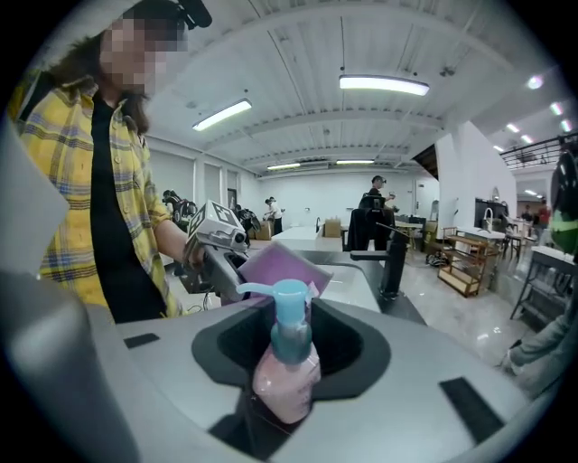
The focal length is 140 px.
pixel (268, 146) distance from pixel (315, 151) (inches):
58.8
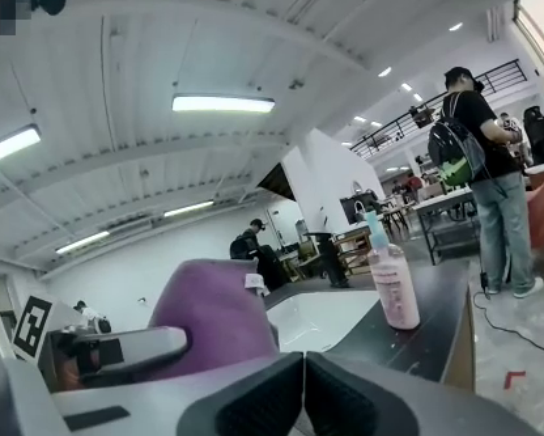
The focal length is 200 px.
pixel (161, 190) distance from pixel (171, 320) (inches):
182.1
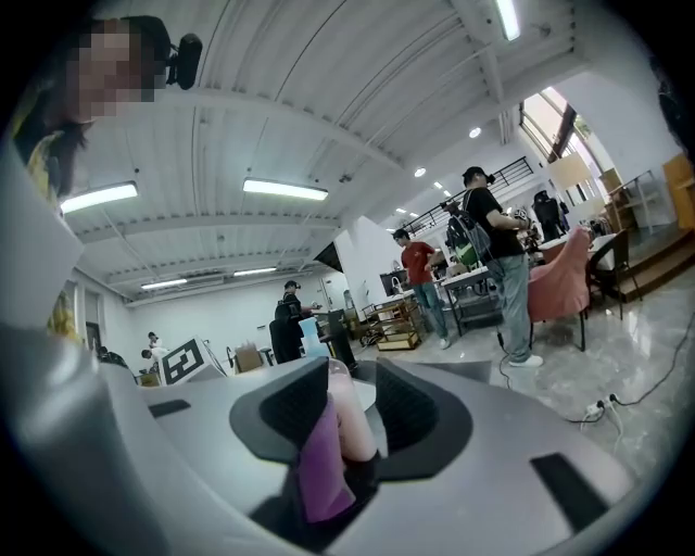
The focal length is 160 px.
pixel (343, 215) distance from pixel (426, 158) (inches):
82.7
